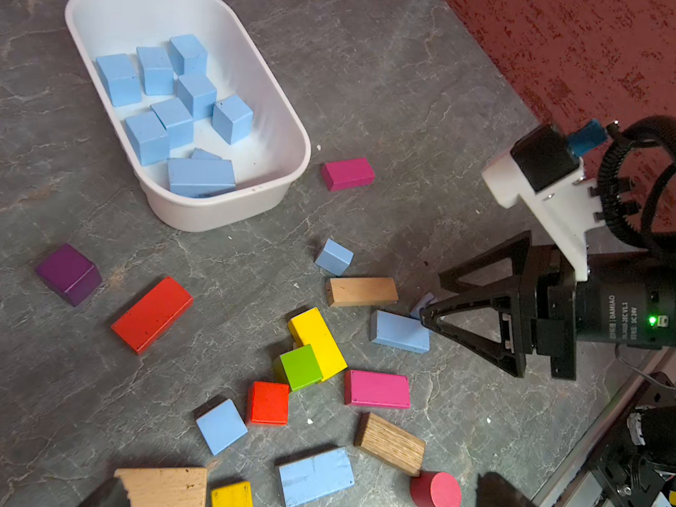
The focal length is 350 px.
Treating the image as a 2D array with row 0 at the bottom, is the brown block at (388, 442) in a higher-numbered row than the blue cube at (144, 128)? No
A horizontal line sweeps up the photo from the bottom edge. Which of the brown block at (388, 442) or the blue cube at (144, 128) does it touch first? The brown block
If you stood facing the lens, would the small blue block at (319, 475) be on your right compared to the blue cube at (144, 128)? No
